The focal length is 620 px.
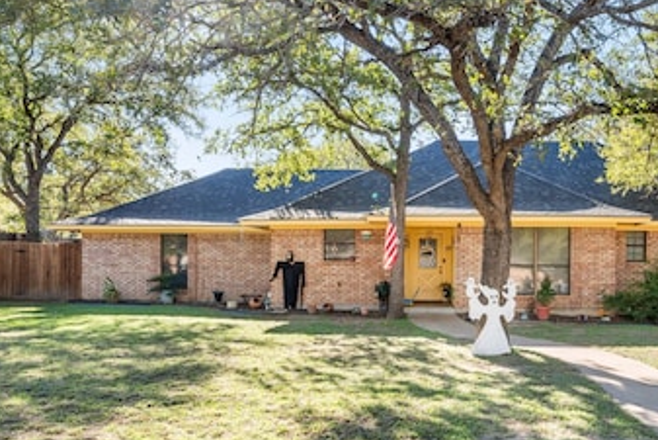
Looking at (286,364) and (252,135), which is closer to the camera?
(286,364)

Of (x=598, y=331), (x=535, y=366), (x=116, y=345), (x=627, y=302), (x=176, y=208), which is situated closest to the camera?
(x=535, y=366)

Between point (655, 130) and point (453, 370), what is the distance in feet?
17.3

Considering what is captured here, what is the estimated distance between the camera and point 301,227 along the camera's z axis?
17002 millimetres

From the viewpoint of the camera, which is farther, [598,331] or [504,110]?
[598,331]

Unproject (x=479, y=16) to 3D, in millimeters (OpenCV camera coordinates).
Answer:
(1719, -2276, 7025)

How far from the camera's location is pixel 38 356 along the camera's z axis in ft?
28.3

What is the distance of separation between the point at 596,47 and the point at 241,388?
6.39m

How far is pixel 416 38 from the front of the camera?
8.56 meters

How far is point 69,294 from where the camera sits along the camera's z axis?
2103 centimetres

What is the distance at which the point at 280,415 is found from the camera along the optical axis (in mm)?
5334

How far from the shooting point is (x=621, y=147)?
1102cm

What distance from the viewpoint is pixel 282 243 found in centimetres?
1726

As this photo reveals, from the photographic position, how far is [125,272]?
20076mm

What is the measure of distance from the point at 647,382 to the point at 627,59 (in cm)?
553

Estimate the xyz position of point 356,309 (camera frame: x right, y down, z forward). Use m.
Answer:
(0.78, 2.42, 16.55)

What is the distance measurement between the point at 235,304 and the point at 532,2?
13.8 m

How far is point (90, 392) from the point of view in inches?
254

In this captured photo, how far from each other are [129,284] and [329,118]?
929 centimetres

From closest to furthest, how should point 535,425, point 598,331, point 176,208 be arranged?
1. point 535,425
2. point 598,331
3. point 176,208

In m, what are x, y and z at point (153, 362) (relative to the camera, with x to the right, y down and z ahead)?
(-2.16, 1.82, 8.16)

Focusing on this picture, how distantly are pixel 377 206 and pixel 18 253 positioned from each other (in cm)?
1176

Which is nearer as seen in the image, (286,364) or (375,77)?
(286,364)
